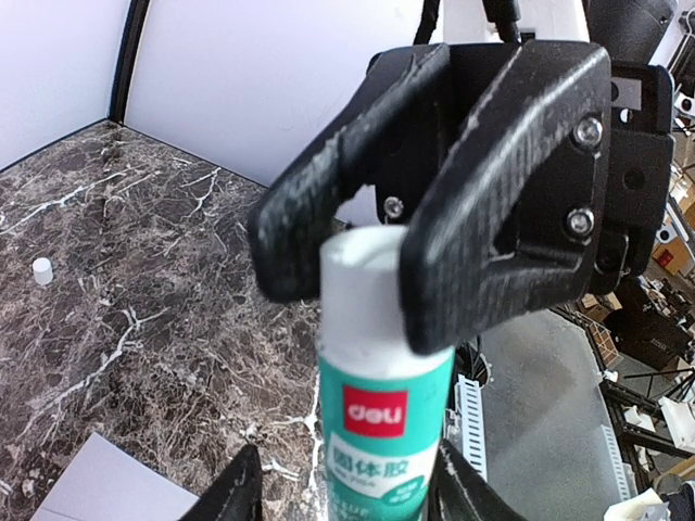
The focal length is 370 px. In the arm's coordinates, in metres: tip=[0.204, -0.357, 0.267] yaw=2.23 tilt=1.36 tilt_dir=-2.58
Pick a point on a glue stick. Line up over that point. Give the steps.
Glue stick: pixel (384, 393)
Spot straight below the gripper: (347, 460)
Error right in the picture ≈ -0.016 m, ignoring height (the point only appears right of the landing spot because of the viewpoint)
Error up in the picture ≈ -0.011 m, ignoring height (the point only appears above the landing spot because of the viewpoint)
Picture right, in the arm's axes = (cos(yaw), sin(yaw)) = (cos(2.23), sin(2.23)) = (-0.612, 0.790)
Picture up, in the arm's axes = (-sin(yaw), cos(yaw)) = (-0.790, -0.612)
Move = error right * picture right + error up * picture up = -0.016 * (-0.612, 0.790) + (-0.011) * (-0.790, -0.612) = (0.018, -0.006) m
New position = tip + move = (0.204, -0.357) + (0.018, -0.006) = (0.222, -0.363) m
Length of the move = sqrt(0.018^2 + (-0.006)^2) = 0.019 m
Lined up already (within 0.02 m)? 0.019 < 0.02, so yes
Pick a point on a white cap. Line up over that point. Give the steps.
White cap: pixel (41, 266)
Spot straight below the gripper: (347, 460)
Error right in the picture ≈ -0.275 m
Error up in the picture ≈ 0.221 m
Picture right, in the arm's axes = (cos(yaw), sin(yaw)) = (cos(2.23), sin(2.23)) = (-0.612, 0.790)
Picture up, in the arm's axes = (-sin(yaw), cos(yaw)) = (-0.790, -0.612)
Move = error right * picture right + error up * picture up = -0.275 * (-0.612, 0.790) + 0.221 * (-0.790, -0.612) = (-0.006, -0.353) m
New position = tip + move = (0.204, -0.357) + (-0.006, -0.353) = (0.198, -0.710) m
Length of the move = sqrt((-0.006)^2 + (-0.353)^2) = 0.353 m
Lined up already (within 0.02 m)? 0.353 >= 0.02, so no
